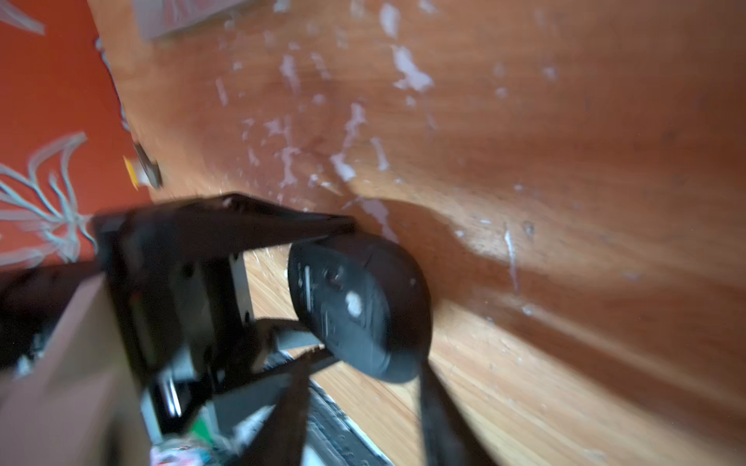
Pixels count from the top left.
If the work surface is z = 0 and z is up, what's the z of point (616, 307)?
Its height is 0.0 centimeters.
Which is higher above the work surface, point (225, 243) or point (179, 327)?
Point (179, 327) is higher.
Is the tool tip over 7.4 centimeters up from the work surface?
No
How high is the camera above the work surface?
The camera is at 9.6 centimeters.
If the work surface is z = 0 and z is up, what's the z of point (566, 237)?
It's 0.0 centimeters up.
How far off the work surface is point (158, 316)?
Its height is 8.9 centimeters.
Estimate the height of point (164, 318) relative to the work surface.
It's 8.8 centimeters up.
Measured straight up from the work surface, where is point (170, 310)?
Its height is 8.5 centimeters.
